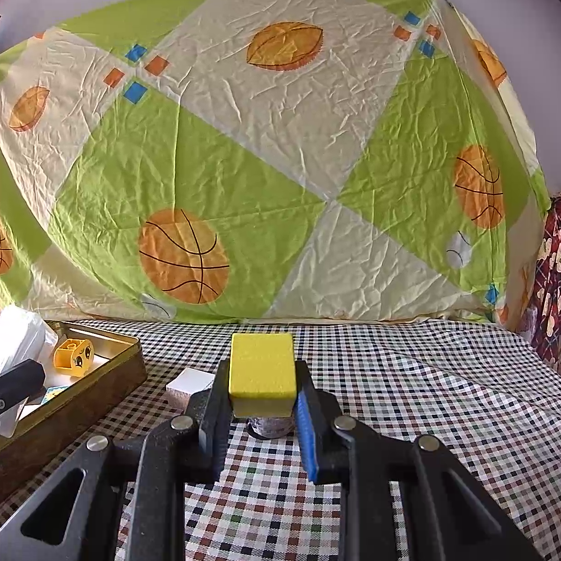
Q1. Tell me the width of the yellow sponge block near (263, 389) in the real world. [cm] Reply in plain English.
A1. Probably around 2.4cm.

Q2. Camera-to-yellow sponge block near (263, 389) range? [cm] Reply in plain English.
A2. The yellow sponge block near (263, 389) sits about 9.8cm away.

